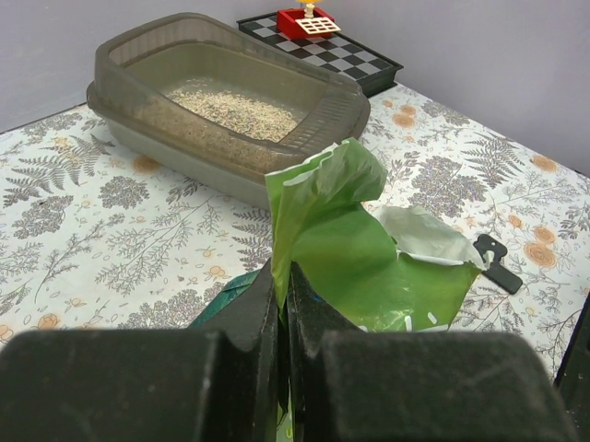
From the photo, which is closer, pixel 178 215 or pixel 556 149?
pixel 178 215

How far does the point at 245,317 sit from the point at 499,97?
0.735 metres

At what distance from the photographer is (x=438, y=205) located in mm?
500

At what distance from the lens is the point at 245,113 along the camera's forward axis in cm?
57.9

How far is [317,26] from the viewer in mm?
691

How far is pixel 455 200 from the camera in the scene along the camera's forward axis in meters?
0.511

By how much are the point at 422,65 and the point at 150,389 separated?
0.803m

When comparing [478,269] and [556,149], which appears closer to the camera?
[478,269]

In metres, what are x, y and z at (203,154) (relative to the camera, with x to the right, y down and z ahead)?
(-0.097, -0.080, 0.413)

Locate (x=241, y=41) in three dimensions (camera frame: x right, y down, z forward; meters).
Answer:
(-0.075, -0.293, 0.576)

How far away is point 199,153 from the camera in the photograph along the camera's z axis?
0.414 meters

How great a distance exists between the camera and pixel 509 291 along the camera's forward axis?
1.359 feet

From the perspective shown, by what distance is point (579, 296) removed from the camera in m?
0.424

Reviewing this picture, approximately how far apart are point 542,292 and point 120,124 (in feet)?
1.795

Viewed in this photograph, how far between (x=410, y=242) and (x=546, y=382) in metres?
0.199

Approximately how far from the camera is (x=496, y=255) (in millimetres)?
432

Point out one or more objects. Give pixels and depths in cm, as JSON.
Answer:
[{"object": "green foil bag", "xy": [341, 240], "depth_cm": 17.3}, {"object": "small red toy", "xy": [308, 21], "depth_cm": 69.8}, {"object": "black-and-white checkered board", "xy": [341, 61], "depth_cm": 67.2}]

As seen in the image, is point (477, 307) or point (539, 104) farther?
point (539, 104)
